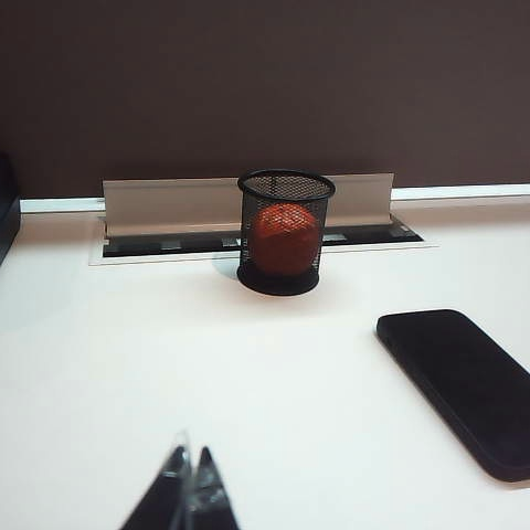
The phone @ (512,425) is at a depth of 31.8 cm.
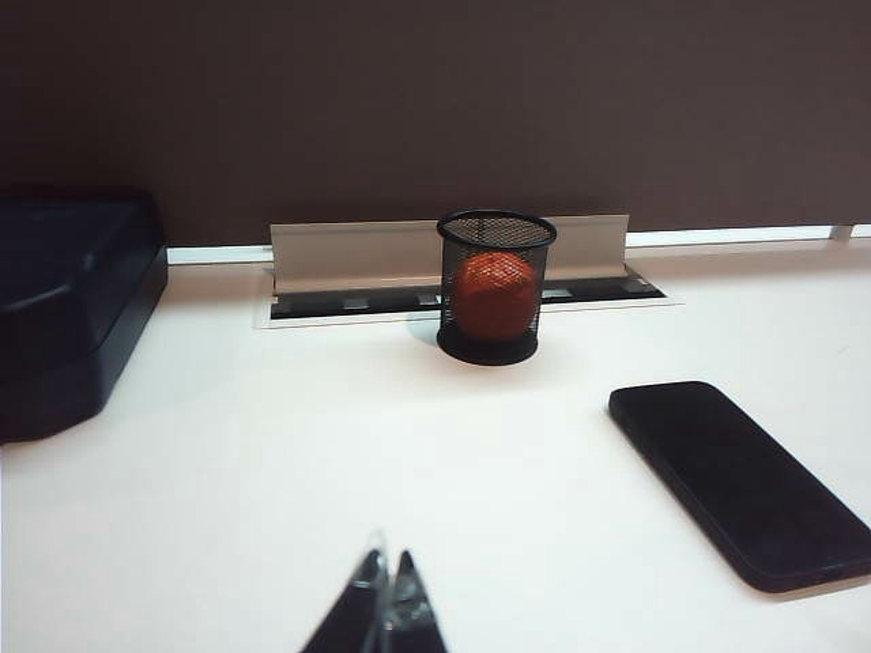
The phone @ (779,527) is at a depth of 31.7 cm.
